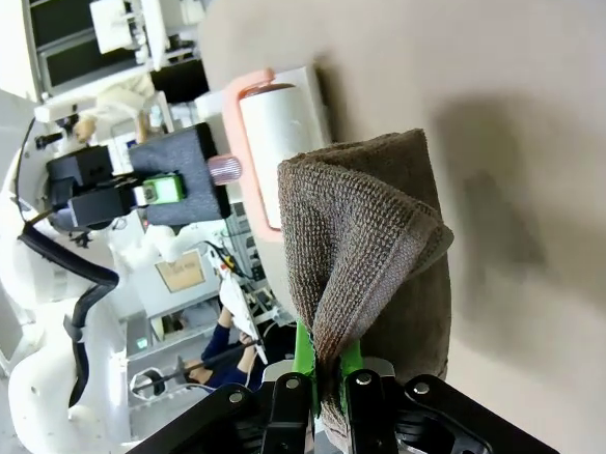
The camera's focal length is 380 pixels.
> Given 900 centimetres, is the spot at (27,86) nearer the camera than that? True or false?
True
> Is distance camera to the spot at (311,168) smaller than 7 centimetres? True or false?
False
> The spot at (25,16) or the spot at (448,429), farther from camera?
The spot at (25,16), by depth.
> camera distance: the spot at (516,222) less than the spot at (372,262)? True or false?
False
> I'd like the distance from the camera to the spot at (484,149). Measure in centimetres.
Looks like 17.6 centimetres.
